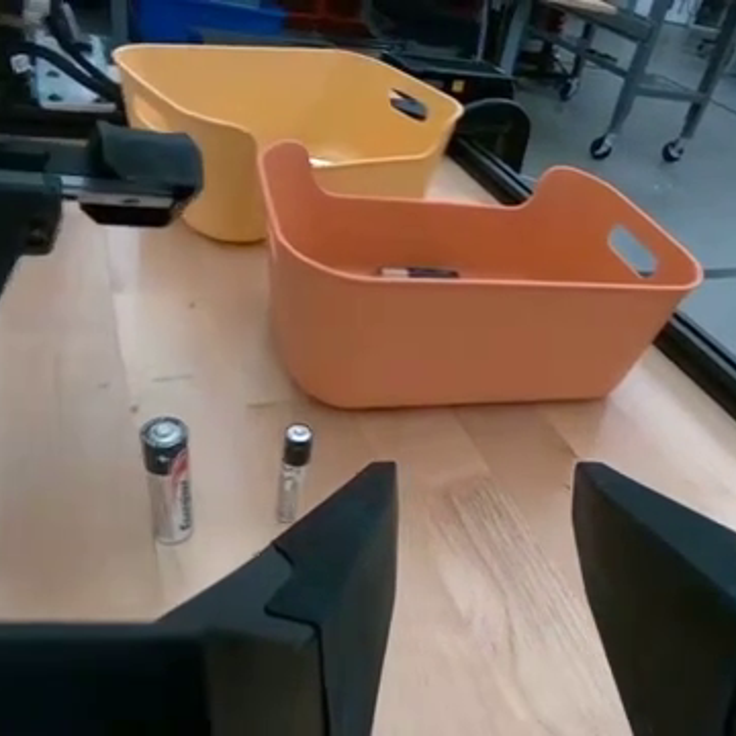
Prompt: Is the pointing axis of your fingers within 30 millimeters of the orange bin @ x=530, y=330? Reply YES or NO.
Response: NO

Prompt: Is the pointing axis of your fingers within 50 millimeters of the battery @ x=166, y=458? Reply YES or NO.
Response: NO

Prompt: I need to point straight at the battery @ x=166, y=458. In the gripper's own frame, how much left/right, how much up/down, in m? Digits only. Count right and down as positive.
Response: (-0.092, 0.042)

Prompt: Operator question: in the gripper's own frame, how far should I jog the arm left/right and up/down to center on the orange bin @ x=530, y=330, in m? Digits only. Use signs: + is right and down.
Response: (0.033, 0.029)

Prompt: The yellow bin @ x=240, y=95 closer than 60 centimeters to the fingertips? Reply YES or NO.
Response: YES

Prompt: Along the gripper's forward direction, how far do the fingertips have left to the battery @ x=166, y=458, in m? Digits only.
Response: 0.088

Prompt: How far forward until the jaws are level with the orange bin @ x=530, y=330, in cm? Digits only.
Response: 18.1

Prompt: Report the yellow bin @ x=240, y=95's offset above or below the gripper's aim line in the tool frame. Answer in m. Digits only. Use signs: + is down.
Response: -0.075

